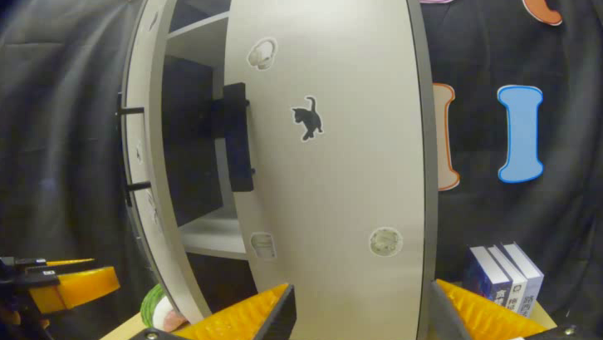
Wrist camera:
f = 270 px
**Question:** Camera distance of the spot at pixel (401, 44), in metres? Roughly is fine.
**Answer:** About 0.29 metres from the camera.

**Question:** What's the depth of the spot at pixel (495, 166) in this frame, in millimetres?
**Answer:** Roughly 553 millimetres.

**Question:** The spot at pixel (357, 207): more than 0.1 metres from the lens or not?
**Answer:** Yes

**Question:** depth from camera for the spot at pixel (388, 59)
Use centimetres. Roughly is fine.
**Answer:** Depth: 30 centimetres.

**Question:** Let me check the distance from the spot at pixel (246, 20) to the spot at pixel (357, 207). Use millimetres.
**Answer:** Just about 369 millimetres.

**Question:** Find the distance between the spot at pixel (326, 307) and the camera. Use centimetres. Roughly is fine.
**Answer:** About 38 centimetres.

